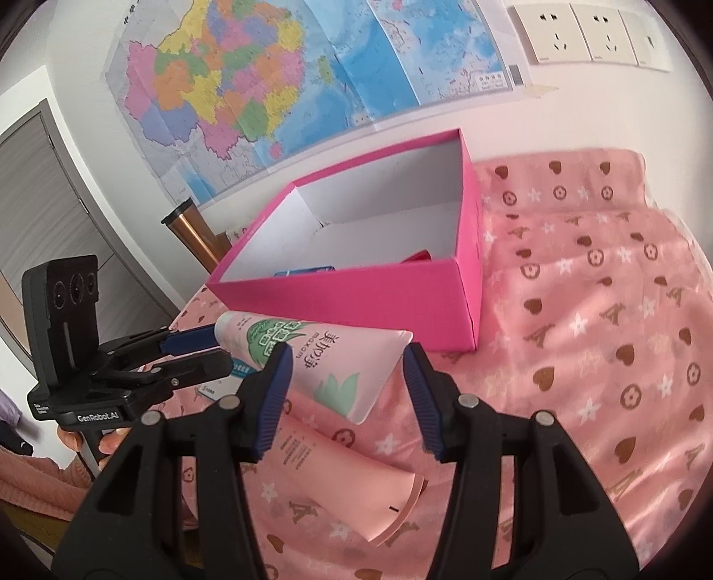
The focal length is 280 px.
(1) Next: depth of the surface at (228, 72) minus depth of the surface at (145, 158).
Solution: about -274 mm
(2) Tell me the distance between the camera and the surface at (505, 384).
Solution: about 165 mm
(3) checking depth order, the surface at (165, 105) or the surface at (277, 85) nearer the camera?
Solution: the surface at (277, 85)
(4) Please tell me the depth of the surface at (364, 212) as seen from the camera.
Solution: about 441 mm
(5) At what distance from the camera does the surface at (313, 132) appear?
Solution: about 403 mm
